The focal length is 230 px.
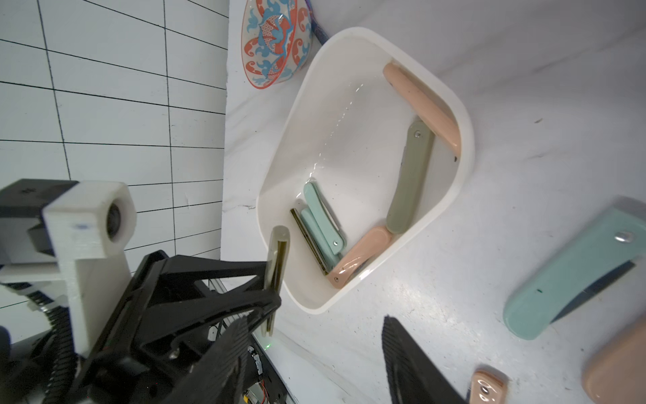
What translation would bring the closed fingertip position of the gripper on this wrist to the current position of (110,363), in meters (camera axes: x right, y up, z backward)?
(-0.110, -0.030, -0.027)

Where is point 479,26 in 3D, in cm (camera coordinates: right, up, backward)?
(12.4, 12.2, -16.8)

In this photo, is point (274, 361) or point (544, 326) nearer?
point (544, 326)

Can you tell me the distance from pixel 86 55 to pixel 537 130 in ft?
2.085

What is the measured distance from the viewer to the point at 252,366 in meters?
0.465

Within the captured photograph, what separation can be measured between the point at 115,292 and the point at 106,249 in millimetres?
46

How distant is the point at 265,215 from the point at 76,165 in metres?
0.416

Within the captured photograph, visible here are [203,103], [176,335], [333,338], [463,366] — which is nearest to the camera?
[176,335]

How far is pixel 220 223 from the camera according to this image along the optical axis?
664 mm

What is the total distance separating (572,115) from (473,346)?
6.84 inches

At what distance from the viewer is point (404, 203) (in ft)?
0.695

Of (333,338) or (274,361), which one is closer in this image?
(333,338)

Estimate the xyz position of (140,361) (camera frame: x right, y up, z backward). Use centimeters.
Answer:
(-9.7, -8.4, -12.7)

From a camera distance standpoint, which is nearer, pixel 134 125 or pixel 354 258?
pixel 354 258

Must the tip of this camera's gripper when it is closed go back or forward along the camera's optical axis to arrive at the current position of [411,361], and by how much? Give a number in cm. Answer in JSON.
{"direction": "back", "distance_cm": 2.6}

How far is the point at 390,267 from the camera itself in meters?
0.242

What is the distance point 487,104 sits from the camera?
0.169 m

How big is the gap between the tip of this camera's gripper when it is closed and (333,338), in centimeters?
26.2

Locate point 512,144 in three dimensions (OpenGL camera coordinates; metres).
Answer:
(0.142, 0.038, -0.161)

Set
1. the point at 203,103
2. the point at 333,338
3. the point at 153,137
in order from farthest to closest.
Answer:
1. the point at 203,103
2. the point at 153,137
3. the point at 333,338

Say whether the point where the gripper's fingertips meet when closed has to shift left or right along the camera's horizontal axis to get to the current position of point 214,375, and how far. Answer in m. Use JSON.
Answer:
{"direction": "left", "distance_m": 0.029}

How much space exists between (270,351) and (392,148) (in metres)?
0.445

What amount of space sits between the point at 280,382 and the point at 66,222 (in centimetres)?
46.4

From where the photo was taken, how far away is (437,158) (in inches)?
7.72

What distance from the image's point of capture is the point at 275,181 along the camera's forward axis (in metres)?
0.286

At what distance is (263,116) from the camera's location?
1.312 ft

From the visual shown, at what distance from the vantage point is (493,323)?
0.180m
